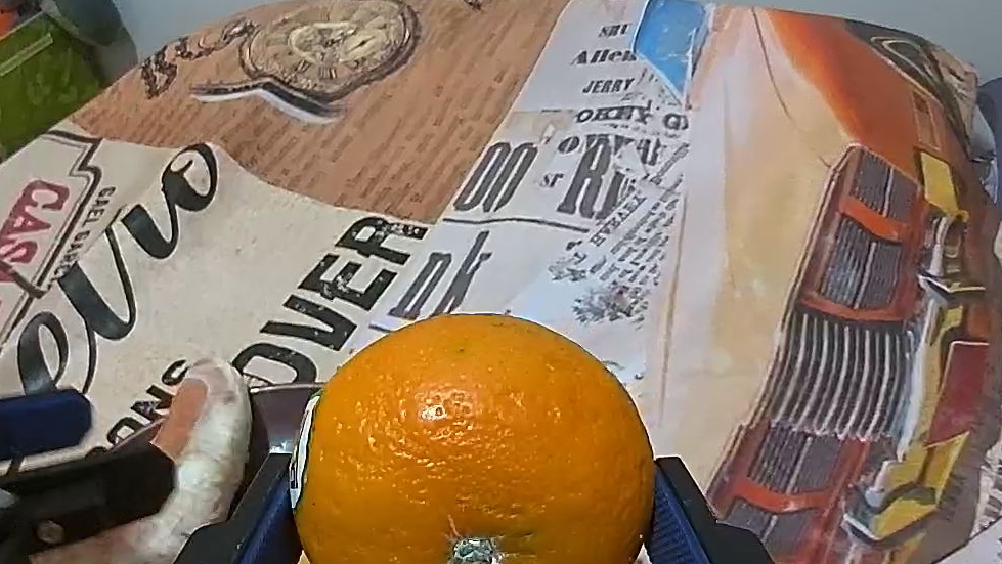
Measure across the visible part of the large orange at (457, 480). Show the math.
Real span ≈ 5.6 cm
Opposite edges: (302, 462), (650, 504)
Apparent span = √((650 − 302)² + (504 − 462)²) = 351 px
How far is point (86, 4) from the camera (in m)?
1.143
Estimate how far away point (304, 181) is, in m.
0.347
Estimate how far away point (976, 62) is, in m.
0.893
